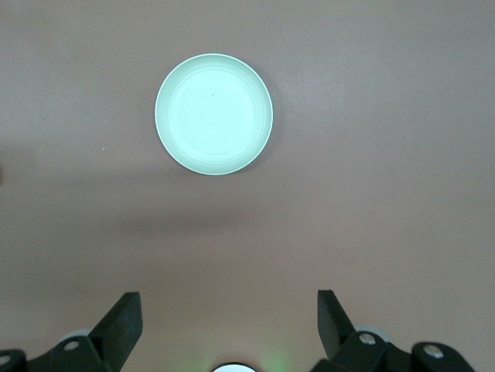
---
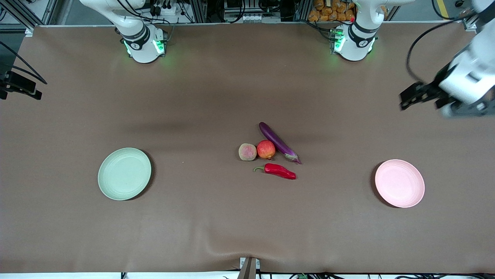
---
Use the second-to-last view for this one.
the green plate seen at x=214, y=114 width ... 23 centimeters
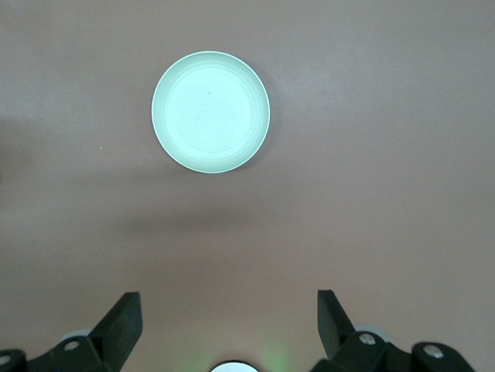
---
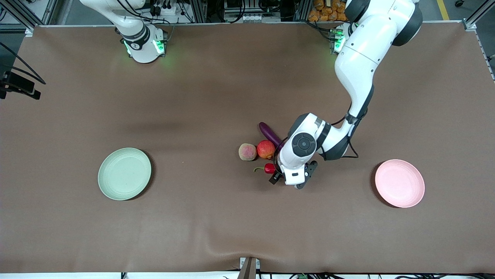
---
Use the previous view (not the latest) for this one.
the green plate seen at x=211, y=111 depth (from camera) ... 58 centimeters
